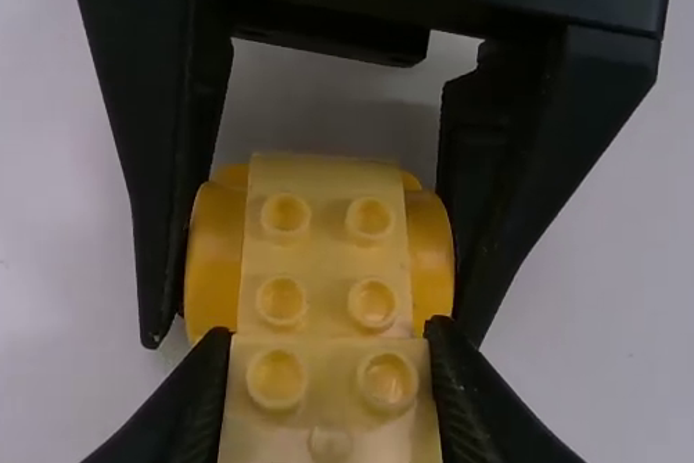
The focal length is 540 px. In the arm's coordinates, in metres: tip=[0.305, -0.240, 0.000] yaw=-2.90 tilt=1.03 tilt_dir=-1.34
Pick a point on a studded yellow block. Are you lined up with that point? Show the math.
Studded yellow block: pixel (328, 404)
Going straight down, the gripper lands at: (329, 354)
Error right in the image ≈ 0.000 m
Error up in the image ≈ -0.010 m
Image right, in the arm's axes = (cos(yaw), sin(yaw)) = (cos(-2.90), sin(-2.90)) = (-0.971, -0.239)
Image up, in the arm's axes = (-sin(yaw), cos(yaw)) = (0.239, -0.971)
Move = error right · image right + error up · image up = 0.000 · (-0.971, -0.239) + (-0.010) · (0.239, -0.971) = (-0.002, 0.010) m
Target = tip + move = (0.305, -0.240) + (-0.002, 0.010) = (0.303, -0.230) m
Length of the move = √((-0.002)² + 0.010²) = 0.010 m
Lined up (within 0.02 m)? 0.010 < 0.02, so yes
